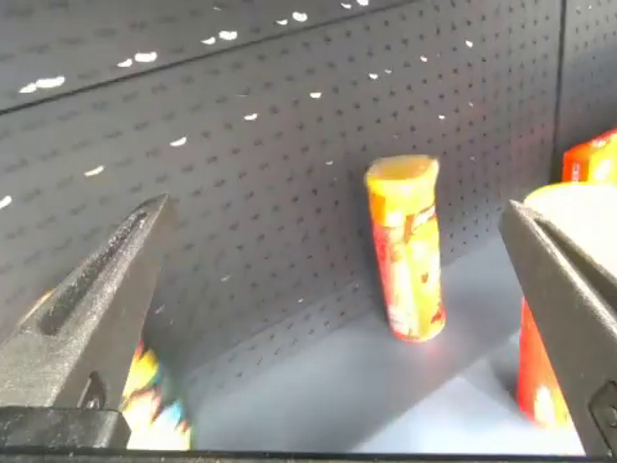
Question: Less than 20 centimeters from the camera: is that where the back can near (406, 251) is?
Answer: nope

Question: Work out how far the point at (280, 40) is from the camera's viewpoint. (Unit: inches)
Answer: Estimated at 15.9 inches.

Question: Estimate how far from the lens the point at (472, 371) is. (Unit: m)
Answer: Around 0.447 meters.

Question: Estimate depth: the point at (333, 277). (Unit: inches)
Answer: Estimated at 20.5 inches.

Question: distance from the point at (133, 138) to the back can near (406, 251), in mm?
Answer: My estimate is 291 millimeters.

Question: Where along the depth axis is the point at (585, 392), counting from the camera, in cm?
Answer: About 8.5 centimeters.

